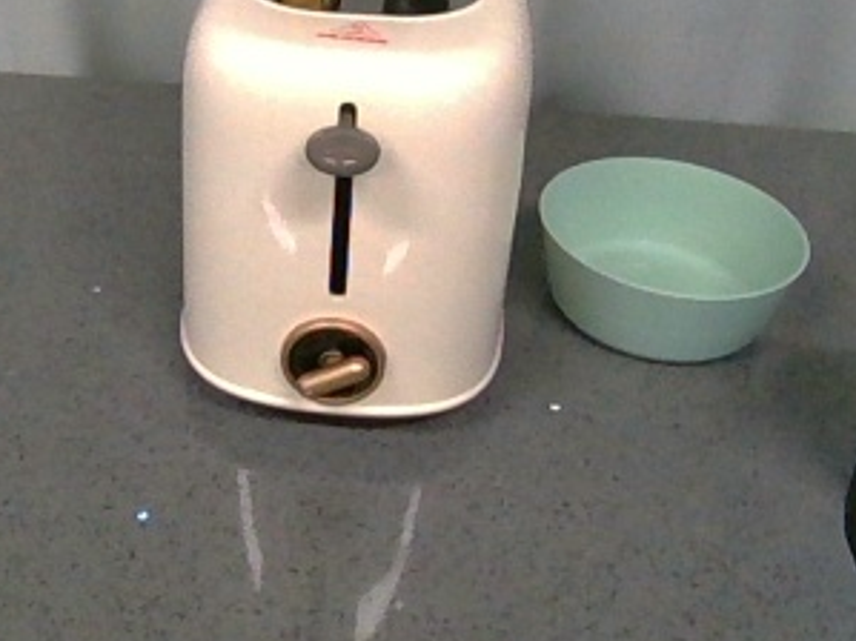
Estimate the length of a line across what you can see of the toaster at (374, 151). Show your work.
Actual size ~ 11.9 cm
Edges: (183, 149), (521, 153)
Size in pixels = sqrt((521 - 183)**2 + (153 - 149)**2) = 338 px
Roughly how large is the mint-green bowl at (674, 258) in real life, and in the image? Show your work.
Actual size ~ 11.3 cm
Edges: (548, 260), (808, 260)
Size in pixels = 808 - 548 = 260 px
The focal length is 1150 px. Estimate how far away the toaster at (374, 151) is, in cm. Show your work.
Depth = focal length * actual size / size in pixels = 1150 * 11.9 / 338 = 40.5 cm
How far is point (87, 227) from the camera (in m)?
0.592
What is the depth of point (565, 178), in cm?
56.1
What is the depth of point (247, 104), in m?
0.384
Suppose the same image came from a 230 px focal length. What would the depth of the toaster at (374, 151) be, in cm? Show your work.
Depth = focal length * actual size / size in pixels = 230 * 11.9 / 338 = 8.1 cm
